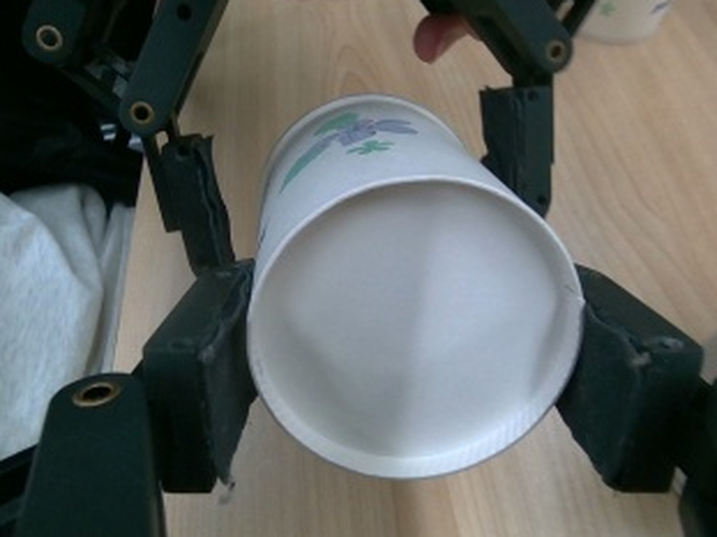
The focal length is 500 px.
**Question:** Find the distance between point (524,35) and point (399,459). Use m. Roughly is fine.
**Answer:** 0.10 meters.

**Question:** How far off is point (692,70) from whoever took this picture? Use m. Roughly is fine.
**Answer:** 0.28 meters.

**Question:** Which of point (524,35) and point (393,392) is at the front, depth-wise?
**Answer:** Point (393,392).

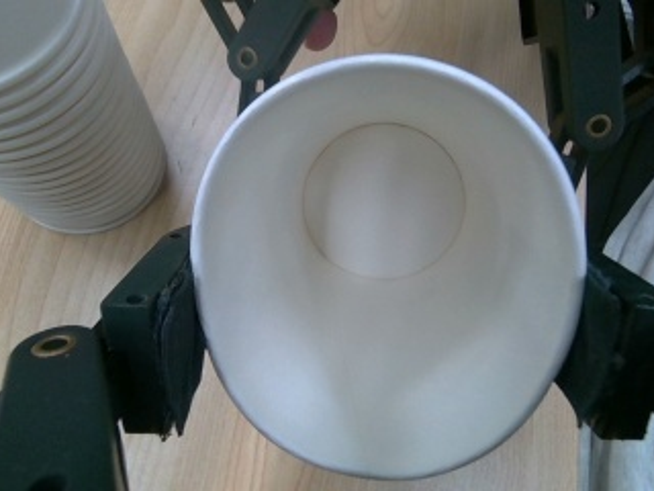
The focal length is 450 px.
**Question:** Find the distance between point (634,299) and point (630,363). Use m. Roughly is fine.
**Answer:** 0.01 meters.

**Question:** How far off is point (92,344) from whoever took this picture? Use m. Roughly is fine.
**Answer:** 0.07 meters.

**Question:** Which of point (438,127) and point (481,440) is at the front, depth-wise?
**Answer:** Point (481,440).

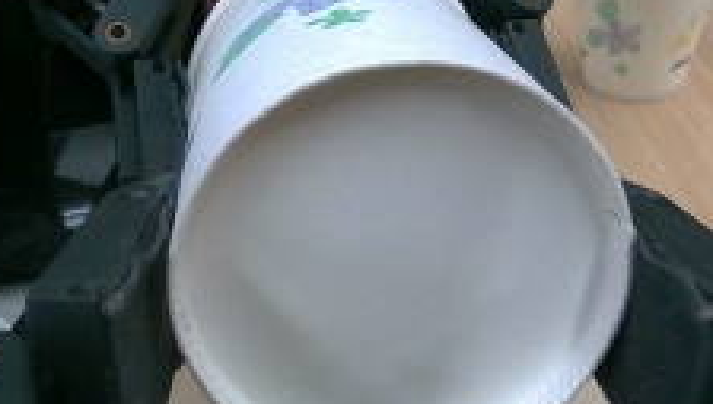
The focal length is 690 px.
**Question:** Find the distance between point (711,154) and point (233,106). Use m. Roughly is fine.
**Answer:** 0.32 meters.

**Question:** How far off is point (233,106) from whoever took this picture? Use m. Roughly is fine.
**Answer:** 0.08 meters.

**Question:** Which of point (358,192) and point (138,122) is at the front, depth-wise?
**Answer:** Point (358,192).

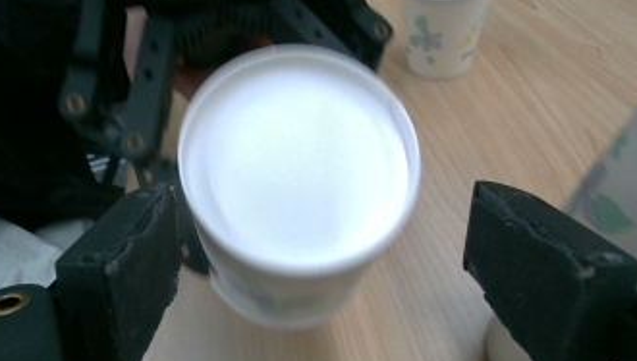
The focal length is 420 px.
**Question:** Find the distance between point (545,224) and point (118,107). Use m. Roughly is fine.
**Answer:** 0.13 meters.

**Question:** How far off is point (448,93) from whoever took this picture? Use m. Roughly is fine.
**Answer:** 0.36 meters.

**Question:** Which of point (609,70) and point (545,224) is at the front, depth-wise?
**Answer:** Point (545,224).

